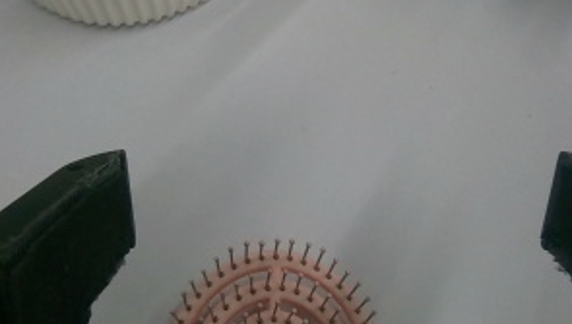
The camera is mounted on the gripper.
Next: point (253,259) or point (270,49), which is closer to the camera?
point (253,259)

Next: point (183,194) or the brush at (272,321), which is closer to the camera?
brush at (272,321)

Next: point (322,53) or point (332,218), which is closer to the camera?
point (332,218)

What's the z-distance of point (427,260) from the camera (centimeters)? Leave out the unit.
17.1

For this image, determine the depth of point (412,280). Answer in centimeters. Leave out the unit.
16.7

